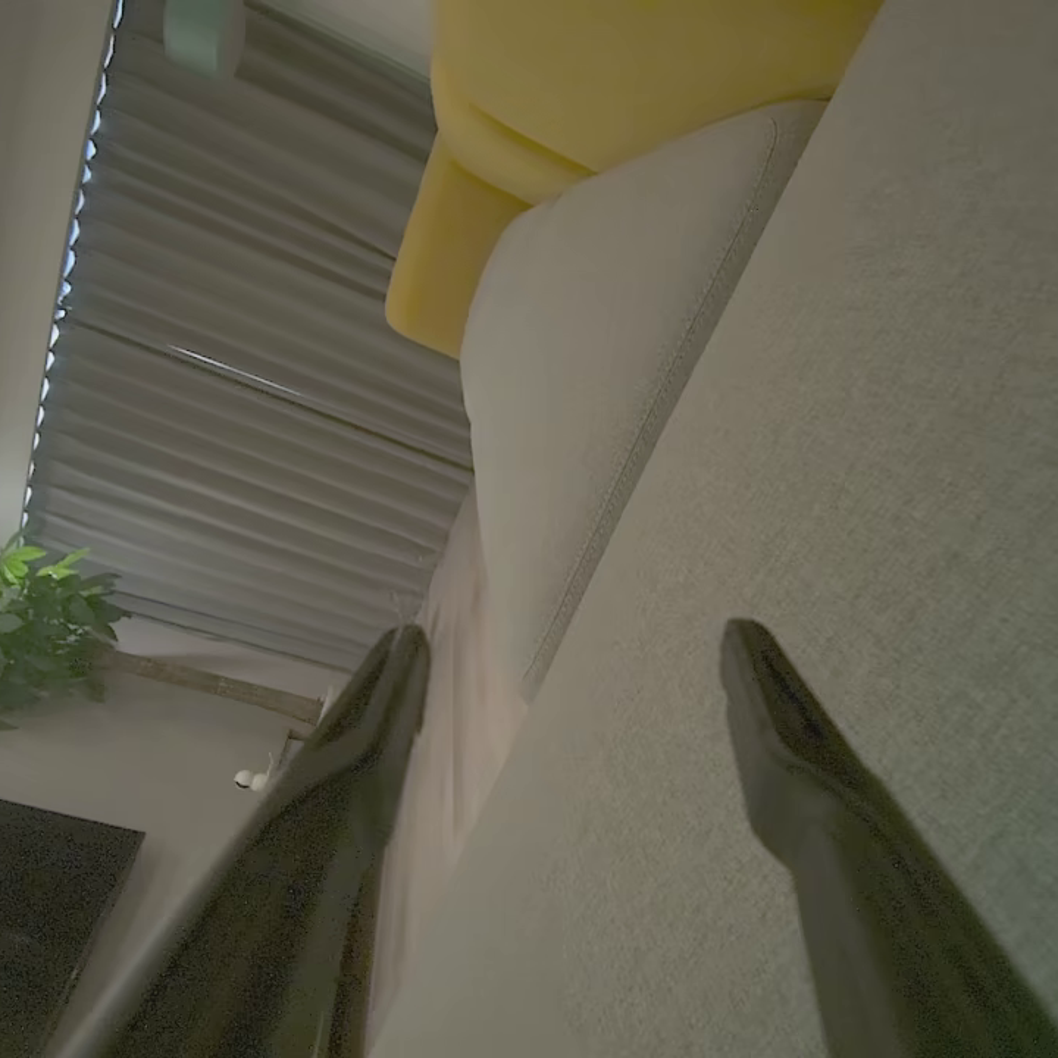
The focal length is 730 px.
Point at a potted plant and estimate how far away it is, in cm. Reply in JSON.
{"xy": [30, 637], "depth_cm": 299.9}
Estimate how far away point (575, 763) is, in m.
0.337
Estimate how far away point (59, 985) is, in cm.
213.5
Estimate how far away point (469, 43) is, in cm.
94.2
